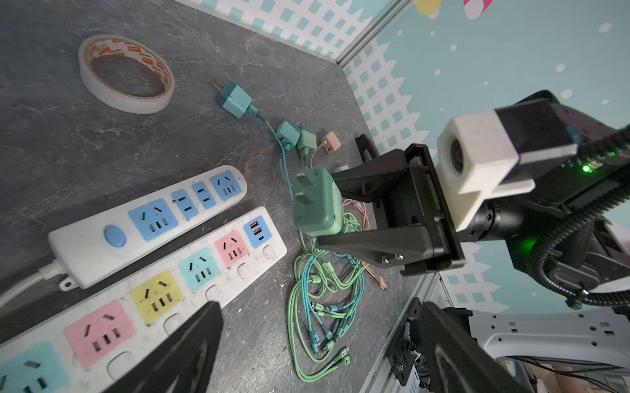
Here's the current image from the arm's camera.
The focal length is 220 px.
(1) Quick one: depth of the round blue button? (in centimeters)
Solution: around 20.4 centimetres
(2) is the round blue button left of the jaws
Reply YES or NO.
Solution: YES
